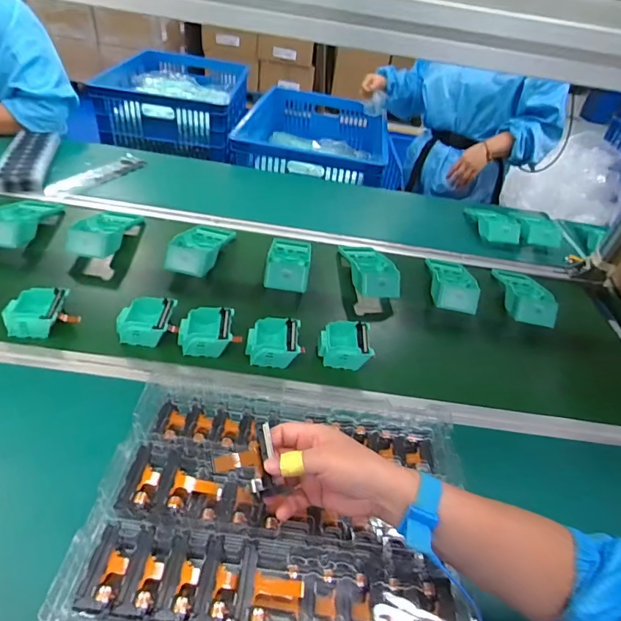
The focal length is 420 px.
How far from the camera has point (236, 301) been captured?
77.3 cm

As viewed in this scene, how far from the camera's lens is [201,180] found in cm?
132.8

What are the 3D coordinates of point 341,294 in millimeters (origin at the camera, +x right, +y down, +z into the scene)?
(61, -32, 839)

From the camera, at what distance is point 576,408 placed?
0.93 metres

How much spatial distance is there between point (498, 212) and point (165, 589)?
122.7 centimetres

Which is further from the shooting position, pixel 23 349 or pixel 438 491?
pixel 23 349

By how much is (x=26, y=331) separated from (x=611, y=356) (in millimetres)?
1075

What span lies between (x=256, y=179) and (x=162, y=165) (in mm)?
295

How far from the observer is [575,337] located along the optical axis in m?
0.90

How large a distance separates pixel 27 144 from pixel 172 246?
61.7 cm

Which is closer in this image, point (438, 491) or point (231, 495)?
point (438, 491)

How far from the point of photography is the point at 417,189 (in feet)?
5.47

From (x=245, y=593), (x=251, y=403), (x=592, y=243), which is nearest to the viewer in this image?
(x=245, y=593)

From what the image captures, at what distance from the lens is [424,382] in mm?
929

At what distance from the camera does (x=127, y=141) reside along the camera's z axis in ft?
5.42

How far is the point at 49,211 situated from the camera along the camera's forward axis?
34.30 inches

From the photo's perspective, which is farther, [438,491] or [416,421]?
[416,421]

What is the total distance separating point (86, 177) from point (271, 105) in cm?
104.1

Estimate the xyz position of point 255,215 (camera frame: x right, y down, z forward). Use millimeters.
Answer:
(-186, -322, 1428)

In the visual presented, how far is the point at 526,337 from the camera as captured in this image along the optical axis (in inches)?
36.38

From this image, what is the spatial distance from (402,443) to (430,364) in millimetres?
398

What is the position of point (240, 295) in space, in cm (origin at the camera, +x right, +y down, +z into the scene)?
(-13.1, -2.7, 78.8)

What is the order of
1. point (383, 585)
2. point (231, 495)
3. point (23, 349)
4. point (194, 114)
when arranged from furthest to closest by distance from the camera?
1. point (194, 114)
2. point (23, 349)
3. point (231, 495)
4. point (383, 585)
